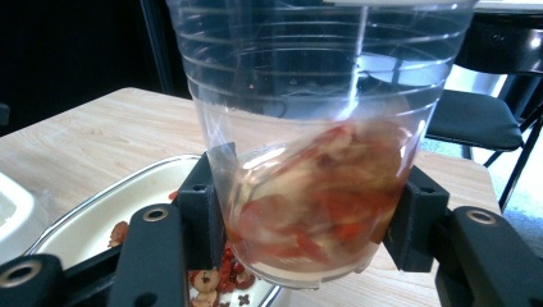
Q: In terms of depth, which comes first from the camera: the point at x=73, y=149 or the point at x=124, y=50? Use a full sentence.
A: Between the point at x=73, y=149 and the point at x=124, y=50, the one that comes first in depth is the point at x=73, y=149.
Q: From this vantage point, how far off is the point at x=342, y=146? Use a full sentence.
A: The range from the camera to the point at x=342, y=146 is 2.5 inches.
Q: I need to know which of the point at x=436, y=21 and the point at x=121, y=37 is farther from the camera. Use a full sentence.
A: From the camera's viewpoint, the farther of the point at x=436, y=21 and the point at x=121, y=37 is the point at x=121, y=37.
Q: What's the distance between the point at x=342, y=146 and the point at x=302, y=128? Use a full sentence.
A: A string stretched from the point at x=342, y=146 to the point at x=302, y=128 would measure 0.4 inches.
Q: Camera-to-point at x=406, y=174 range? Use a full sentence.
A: The point at x=406, y=174 appears at a camera distance of 3.0 inches.
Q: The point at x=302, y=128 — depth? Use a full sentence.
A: The depth of the point at x=302, y=128 is 2.4 inches.
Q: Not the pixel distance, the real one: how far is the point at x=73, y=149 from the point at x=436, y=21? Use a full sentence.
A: The point at x=73, y=149 and the point at x=436, y=21 sit about 22.5 inches from each other.
